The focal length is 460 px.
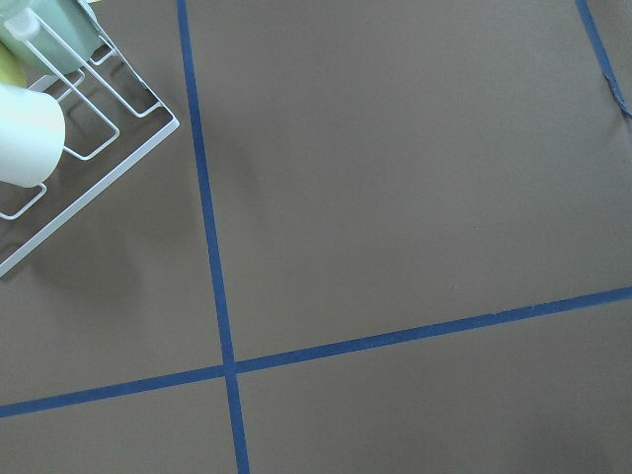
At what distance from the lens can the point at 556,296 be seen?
397mm

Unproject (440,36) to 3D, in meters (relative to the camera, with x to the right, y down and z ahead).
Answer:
(0.124, -0.202, 0.456)

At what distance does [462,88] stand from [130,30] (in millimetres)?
342

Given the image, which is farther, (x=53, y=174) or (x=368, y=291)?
(x=53, y=174)

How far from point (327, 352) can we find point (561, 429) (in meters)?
0.201

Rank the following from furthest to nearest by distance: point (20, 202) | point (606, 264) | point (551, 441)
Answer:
1. point (20, 202)
2. point (606, 264)
3. point (551, 441)

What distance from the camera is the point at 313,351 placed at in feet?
1.304

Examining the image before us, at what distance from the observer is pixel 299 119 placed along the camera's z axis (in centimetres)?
44.4

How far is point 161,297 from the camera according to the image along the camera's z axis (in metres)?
0.414

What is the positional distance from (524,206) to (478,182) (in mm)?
46

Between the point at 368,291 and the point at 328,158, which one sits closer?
the point at 368,291

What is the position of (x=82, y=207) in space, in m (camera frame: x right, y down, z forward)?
(-0.222, -0.030, 0.435)

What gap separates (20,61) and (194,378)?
0.294 meters

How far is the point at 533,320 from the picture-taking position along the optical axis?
1.291ft

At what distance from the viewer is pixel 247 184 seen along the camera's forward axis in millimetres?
433

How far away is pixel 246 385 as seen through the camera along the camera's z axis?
0.394 m

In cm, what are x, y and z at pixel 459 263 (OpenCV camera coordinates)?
(12.7, 2.1, 40.7)

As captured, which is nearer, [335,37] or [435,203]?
[435,203]

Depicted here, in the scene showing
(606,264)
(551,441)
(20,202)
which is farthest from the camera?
(20,202)

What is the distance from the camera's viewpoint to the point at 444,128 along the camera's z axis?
435 mm

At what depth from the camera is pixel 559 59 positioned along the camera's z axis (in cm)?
44.4

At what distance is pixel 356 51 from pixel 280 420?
1.159ft

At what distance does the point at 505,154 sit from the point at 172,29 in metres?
0.355
